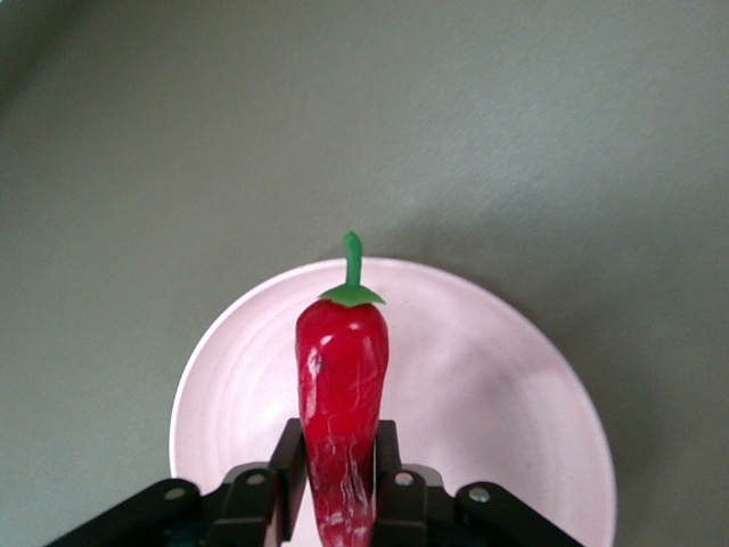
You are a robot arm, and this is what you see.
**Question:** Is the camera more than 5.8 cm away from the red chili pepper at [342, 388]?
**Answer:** Yes.

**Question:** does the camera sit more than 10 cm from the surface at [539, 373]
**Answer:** Yes.

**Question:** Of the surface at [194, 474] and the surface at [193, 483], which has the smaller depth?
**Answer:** The surface at [193, 483] sits closer.

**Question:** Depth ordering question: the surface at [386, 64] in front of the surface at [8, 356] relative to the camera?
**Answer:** Yes.

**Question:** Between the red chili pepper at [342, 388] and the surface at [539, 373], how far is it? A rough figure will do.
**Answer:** Just about 9 cm.

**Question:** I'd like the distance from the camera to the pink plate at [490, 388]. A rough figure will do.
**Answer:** Looks like 20 cm.

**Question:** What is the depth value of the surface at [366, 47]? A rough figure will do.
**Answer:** The surface at [366, 47] sits about 20 cm away.

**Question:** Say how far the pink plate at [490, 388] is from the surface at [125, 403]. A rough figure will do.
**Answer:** Roughly 21 cm in a straight line.

